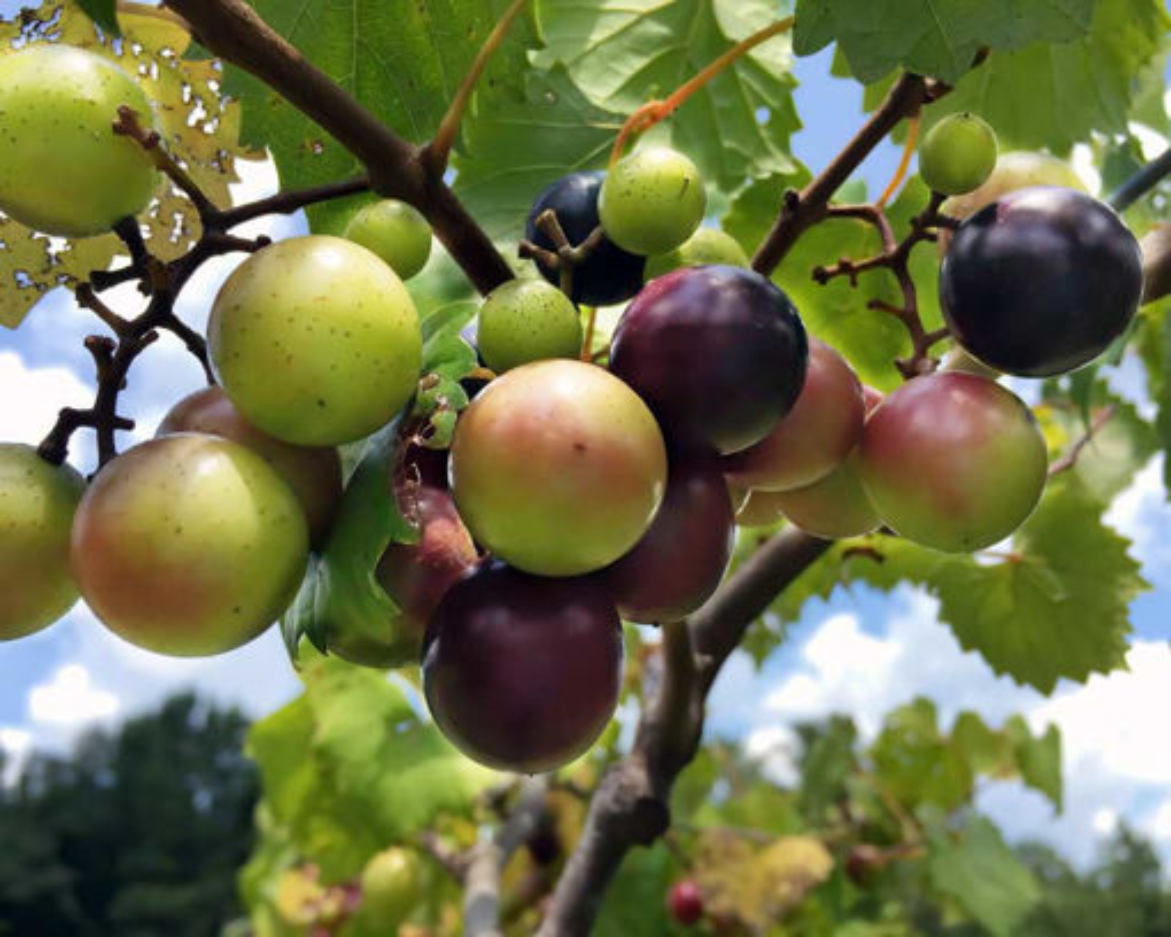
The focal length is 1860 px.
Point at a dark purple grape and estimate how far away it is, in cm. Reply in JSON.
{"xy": [522, 667], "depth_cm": 20.3}
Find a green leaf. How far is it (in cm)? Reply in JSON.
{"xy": [357, 563], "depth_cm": 20.5}
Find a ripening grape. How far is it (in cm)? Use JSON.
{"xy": [189, 545], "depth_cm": 19.7}
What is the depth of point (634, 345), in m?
0.213
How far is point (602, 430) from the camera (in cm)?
19.8
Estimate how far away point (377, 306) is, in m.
0.203
